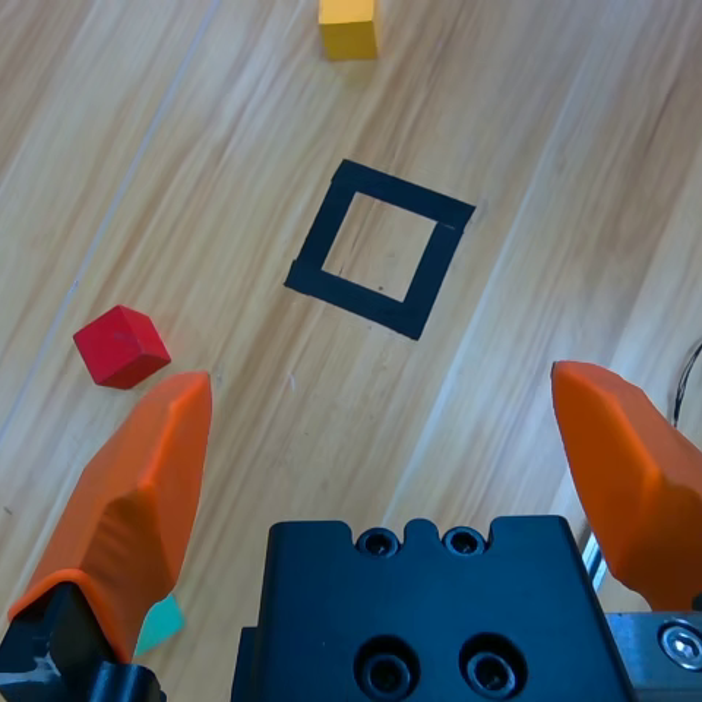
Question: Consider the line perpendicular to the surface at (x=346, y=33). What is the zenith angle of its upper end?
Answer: 90°.

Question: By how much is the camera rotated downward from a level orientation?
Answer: 77°.

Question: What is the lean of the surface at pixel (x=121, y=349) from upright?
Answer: 86°.

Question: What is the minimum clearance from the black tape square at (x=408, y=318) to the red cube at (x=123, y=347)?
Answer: 3.7 inches.

